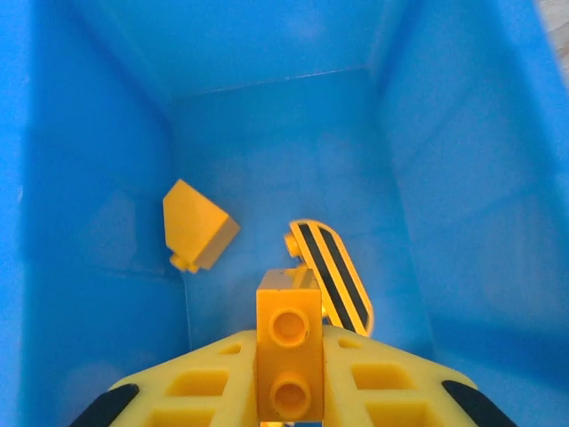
If the sloped orange brick at pixel (x=197, y=227) slid a bit rightward in the camera's view, would the room between it and the gripper become larger or smaller? Answer in JSON. Answer: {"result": "smaller"}
Would turning the camera right swing it toward or away from the sloped orange brick at pixel (x=197, y=227)? Answer in JSON. Answer: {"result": "away from"}
A crop window starts centred on the image; to move it farther from the blue bin at pixel (x=89, y=178), should it slide left or right? Answer in JSON. Answer: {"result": "right"}
